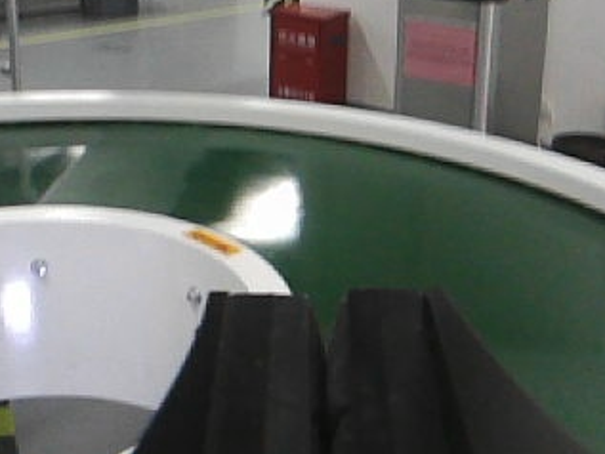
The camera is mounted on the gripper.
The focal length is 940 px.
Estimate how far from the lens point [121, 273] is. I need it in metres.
That's 1.091m.
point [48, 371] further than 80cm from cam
Yes.
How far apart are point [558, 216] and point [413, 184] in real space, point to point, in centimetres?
Best guess: 20.6cm.
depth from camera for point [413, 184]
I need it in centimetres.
It's roughly 131.5cm from the lens.
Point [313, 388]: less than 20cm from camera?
Yes.
